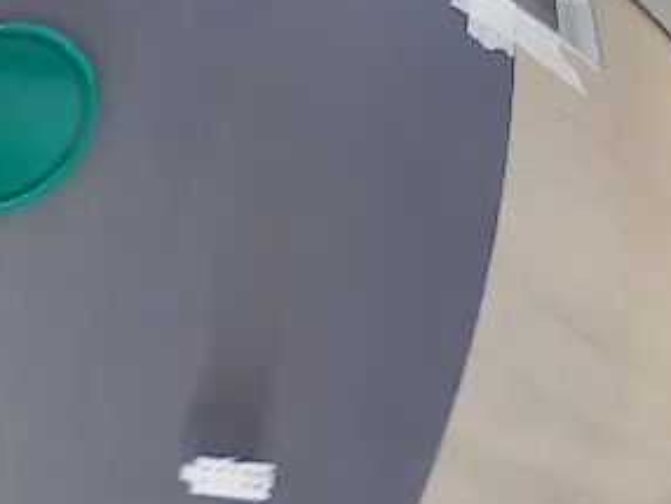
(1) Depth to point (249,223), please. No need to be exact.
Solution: 10 in.
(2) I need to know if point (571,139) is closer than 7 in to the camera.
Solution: No.
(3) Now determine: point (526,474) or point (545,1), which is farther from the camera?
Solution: Point (545,1).
